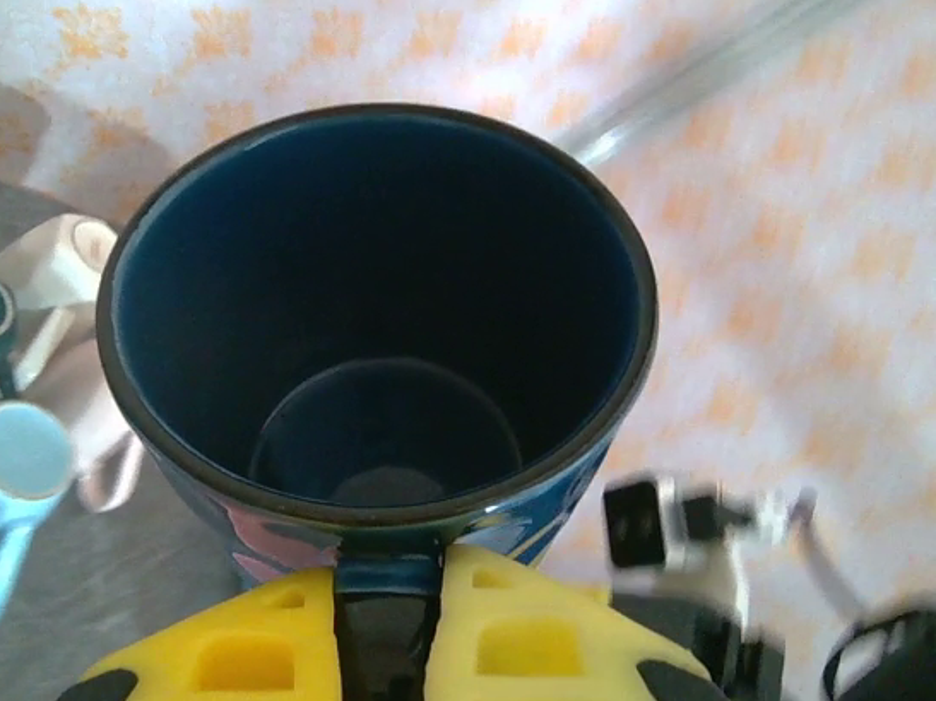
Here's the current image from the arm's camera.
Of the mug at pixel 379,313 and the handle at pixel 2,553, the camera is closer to the mug.
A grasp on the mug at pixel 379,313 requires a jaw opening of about 9 centimetres.
